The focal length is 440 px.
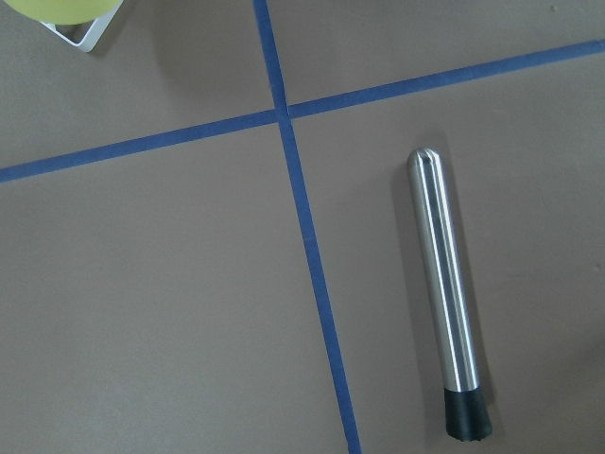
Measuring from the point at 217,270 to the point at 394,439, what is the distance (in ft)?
0.612

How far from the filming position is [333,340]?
33.1cm

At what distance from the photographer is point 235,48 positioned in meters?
0.316

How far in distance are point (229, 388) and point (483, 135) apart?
0.874 ft

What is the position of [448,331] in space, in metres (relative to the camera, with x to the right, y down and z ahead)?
(0.104, 0.073, 0.315)

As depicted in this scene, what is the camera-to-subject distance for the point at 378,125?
32.0 cm

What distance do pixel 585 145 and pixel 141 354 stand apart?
0.364m

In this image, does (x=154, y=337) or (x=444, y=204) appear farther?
(x=154, y=337)

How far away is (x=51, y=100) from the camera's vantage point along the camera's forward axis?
31.9 centimetres

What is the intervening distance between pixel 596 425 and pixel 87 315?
15.65 inches

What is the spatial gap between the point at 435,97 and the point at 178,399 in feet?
0.969

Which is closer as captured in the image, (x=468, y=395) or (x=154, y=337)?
(x=468, y=395)

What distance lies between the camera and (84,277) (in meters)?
0.329

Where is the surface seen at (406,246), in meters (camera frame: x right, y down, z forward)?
(0.076, 0.012, 0.326)

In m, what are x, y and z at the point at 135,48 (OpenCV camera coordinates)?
(-0.120, -0.130, 0.316)

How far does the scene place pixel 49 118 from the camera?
0.320 m

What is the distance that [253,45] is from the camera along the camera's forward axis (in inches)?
12.43

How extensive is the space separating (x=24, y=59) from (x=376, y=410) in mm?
368

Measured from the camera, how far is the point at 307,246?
1.070 feet

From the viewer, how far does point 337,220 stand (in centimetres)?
32.5
